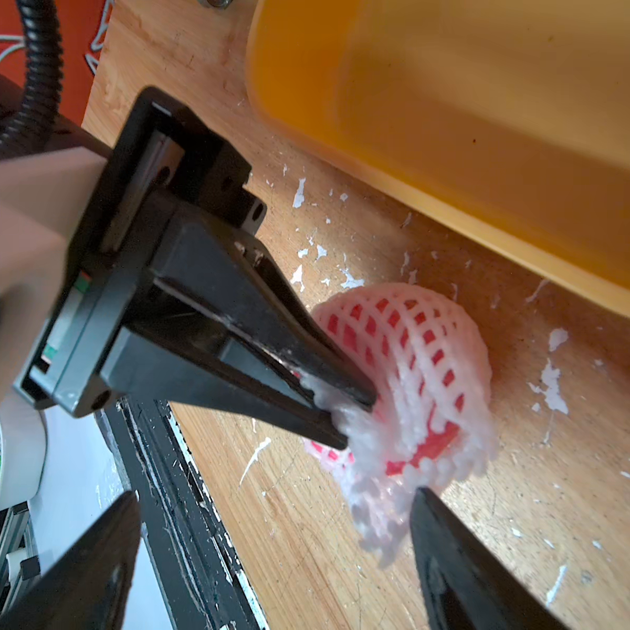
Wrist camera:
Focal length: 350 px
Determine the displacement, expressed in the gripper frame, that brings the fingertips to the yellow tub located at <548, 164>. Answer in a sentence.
The move that takes the tool tip to the yellow tub located at <548, 164>, in its own frame, is 117 mm to the right, 71 mm up and 101 mm forward.
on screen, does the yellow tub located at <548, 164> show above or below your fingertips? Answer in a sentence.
In the photo, the yellow tub located at <548, 164> is above the fingertips.
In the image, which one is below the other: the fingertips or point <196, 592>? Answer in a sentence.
In the image, point <196, 592> is below the fingertips.
